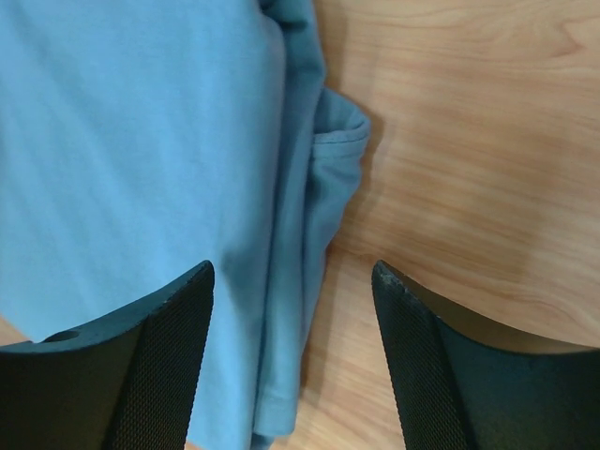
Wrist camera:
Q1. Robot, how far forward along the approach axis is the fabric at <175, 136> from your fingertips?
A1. 5.1 cm

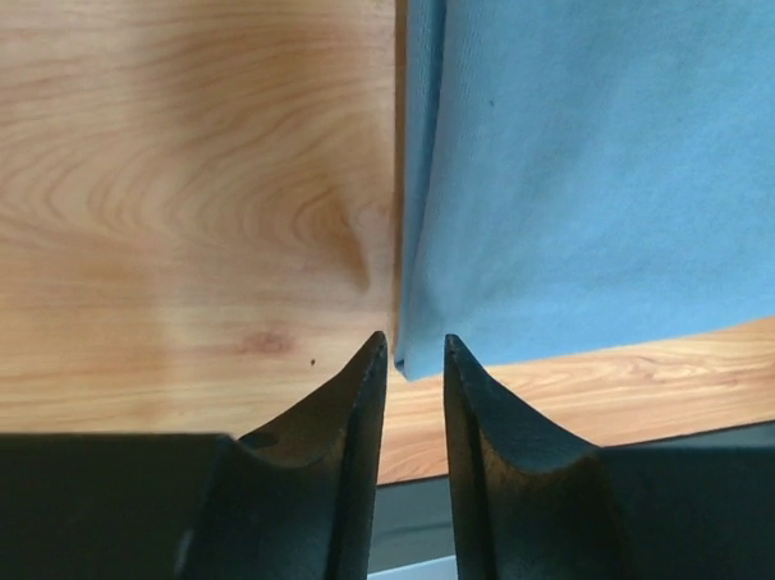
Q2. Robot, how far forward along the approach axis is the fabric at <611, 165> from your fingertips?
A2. 3.3 cm

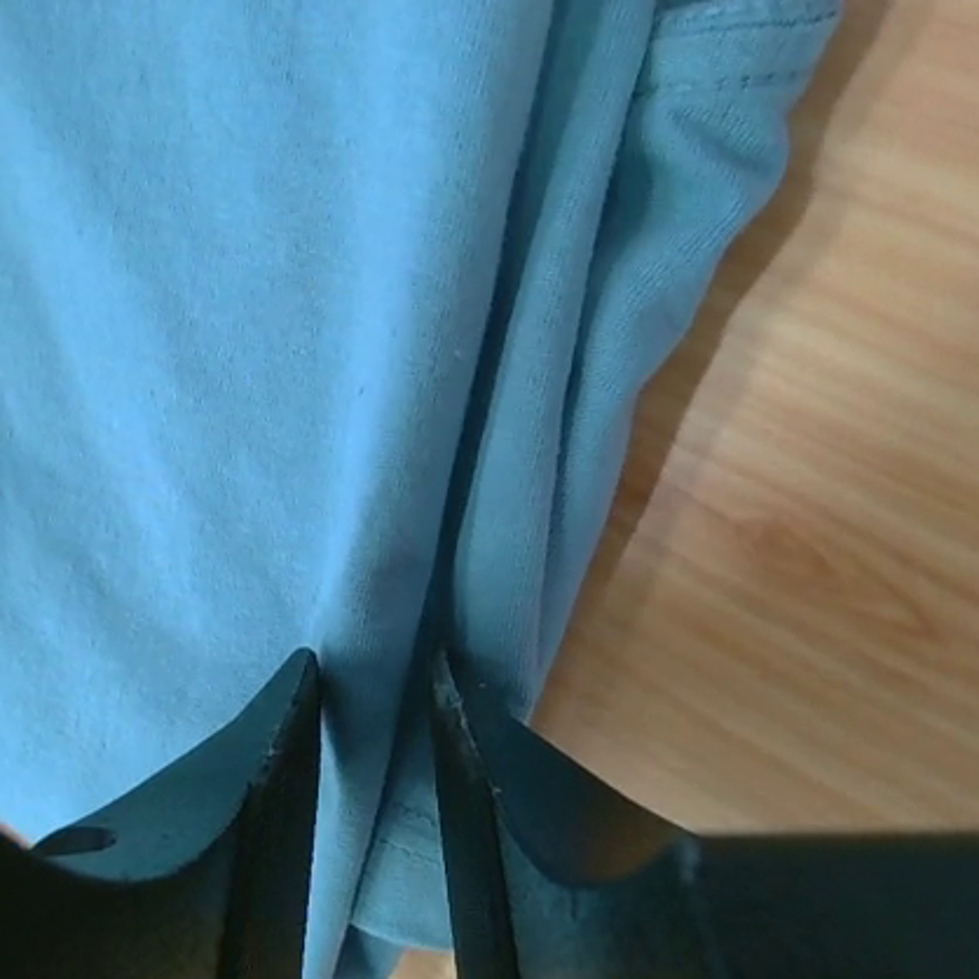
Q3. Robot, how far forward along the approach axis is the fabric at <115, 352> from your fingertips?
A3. 5.4 cm

